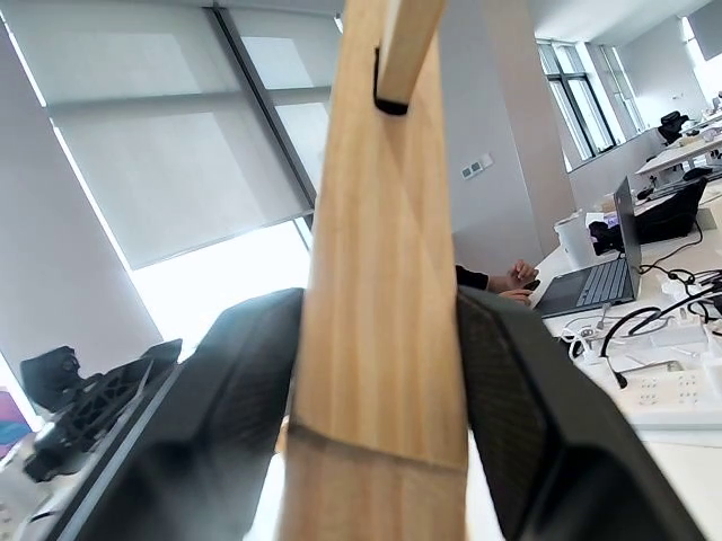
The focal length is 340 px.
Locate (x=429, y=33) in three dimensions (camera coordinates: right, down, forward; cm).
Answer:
(1.4, -5.9, 8.0)

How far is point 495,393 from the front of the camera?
0.068 meters

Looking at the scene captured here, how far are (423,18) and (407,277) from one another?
0.192ft

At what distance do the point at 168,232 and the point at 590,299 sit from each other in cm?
184.1

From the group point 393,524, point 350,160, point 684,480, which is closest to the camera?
point 393,524

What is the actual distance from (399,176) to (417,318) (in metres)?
0.039

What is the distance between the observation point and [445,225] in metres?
0.092

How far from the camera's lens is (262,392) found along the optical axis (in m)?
0.070

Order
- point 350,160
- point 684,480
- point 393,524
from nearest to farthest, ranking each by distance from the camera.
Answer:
point 393,524 < point 350,160 < point 684,480

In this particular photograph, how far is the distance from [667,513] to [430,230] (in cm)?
6.8

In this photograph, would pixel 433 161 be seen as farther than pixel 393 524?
Yes

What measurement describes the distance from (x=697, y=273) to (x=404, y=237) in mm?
926

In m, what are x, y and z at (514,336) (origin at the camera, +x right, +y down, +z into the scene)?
(0.029, 0.010, 0.067)

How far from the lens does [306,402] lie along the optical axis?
0.077 meters

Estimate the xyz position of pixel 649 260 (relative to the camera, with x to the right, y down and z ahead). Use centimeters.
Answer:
(74.6, -6.6, 90.9)

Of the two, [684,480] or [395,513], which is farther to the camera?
[684,480]

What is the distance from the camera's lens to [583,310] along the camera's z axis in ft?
2.647

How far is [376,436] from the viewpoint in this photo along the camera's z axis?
7.5 cm

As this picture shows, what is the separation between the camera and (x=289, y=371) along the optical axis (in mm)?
81

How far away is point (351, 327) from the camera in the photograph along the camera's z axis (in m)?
0.081

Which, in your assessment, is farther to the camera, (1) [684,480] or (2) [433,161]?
(1) [684,480]

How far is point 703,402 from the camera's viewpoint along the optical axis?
37.6cm

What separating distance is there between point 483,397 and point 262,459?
0.049m
